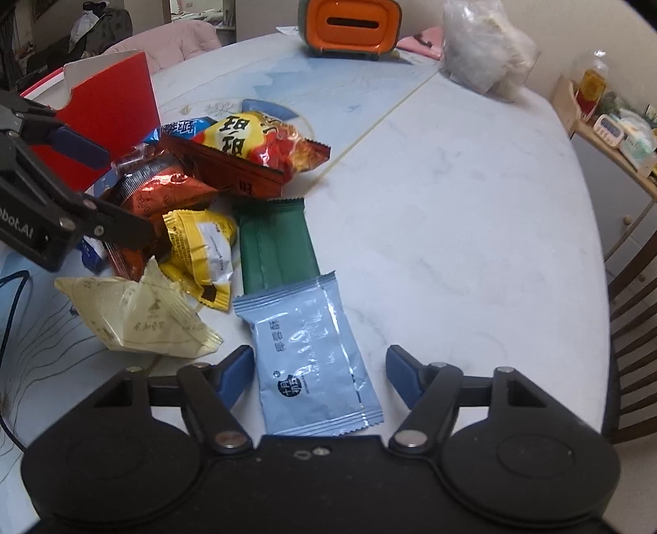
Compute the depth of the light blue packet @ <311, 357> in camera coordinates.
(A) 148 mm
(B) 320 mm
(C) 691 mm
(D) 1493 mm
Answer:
(A) 148 mm
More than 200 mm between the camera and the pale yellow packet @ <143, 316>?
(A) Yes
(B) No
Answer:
(B) No
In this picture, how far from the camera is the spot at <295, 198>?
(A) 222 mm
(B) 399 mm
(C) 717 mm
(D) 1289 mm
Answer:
(A) 222 mm
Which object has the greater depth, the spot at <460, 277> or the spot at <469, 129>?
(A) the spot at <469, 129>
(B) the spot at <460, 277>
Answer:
(A) the spot at <469, 129>
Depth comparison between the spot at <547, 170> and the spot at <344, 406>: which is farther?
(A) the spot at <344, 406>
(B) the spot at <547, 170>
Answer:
(B) the spot at <547, 170>
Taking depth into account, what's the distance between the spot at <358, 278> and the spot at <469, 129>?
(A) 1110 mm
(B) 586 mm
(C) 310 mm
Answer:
(C) 310 mm
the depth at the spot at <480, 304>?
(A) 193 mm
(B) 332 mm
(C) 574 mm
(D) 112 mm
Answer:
(A) 193 mm
